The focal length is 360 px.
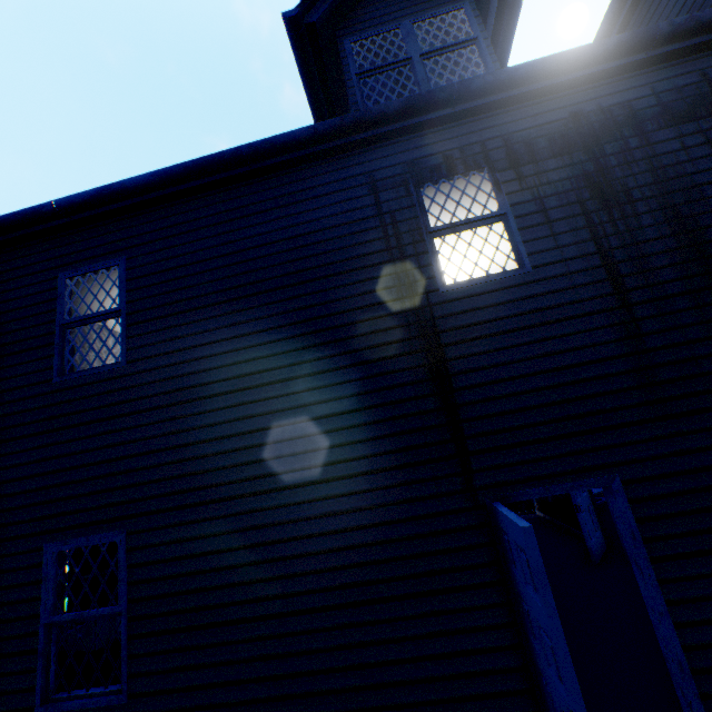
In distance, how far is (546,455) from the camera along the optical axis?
3.50m

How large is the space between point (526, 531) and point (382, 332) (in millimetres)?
2378

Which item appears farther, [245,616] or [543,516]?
[543,516]

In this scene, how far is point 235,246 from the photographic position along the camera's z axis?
15.4 ft

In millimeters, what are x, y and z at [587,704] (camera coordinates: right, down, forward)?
(2412, 3626, 3701)

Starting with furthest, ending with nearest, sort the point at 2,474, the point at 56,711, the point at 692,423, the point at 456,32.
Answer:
1. the point at 456,32
2. the point at 2,474
3. the point at 56,711
4. the point at 692,423

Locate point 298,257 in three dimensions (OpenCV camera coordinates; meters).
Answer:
(-0.72, -1.24, 4.49)

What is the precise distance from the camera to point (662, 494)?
10.7 feet

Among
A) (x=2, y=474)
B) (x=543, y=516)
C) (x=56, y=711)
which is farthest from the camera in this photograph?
(x=543, y=516)

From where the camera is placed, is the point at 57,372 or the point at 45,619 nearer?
the point at 45,619

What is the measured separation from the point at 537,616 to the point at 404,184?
4550 millimetres

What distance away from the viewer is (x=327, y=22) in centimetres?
545

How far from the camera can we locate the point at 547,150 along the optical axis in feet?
14.2

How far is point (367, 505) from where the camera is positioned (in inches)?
143

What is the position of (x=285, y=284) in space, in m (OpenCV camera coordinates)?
(-0.88, -0.89, 4.43)

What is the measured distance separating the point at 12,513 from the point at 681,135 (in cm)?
900

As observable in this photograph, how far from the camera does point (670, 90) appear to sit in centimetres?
427

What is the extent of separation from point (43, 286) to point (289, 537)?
4876 millimetres

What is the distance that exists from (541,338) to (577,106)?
3077 mm

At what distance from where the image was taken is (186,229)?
16.0ft

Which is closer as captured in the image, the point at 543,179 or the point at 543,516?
the point at 543,179

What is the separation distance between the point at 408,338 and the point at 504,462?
1602 millimetres

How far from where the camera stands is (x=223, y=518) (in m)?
3.84
